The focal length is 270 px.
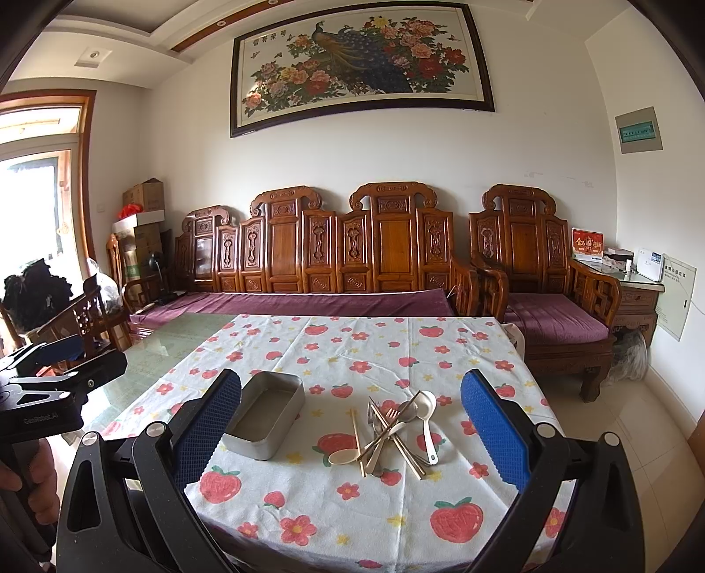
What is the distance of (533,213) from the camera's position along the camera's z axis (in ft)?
4.378

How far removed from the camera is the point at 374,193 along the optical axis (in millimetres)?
1532

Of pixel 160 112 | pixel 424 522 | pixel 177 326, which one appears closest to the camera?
pixel 424 522

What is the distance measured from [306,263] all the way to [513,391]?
1402 millimetres

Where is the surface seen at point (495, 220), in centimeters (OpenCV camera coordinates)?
(85.9, -46.0, 140.7)

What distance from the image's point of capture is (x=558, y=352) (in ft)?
2.932

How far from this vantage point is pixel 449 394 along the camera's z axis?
0.553 m

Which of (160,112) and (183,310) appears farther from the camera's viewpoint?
(160,112)

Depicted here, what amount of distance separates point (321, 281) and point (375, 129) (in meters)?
1.020

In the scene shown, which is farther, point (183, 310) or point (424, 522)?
point (183, 310)

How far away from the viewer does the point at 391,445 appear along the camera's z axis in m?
0.435

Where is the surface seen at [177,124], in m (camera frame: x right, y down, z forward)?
(-1.516, -1.513, 1.642)

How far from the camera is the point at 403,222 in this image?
152.9 cm

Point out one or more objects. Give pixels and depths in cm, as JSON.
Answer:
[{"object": "metal tin", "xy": [264, 417], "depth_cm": 51.8}, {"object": "table", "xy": [440, 352], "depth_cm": 71.9}]

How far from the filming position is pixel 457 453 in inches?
15.49

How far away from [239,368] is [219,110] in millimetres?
1990

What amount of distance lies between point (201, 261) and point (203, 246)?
118 millimetres

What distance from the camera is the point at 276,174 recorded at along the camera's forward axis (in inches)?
65.00
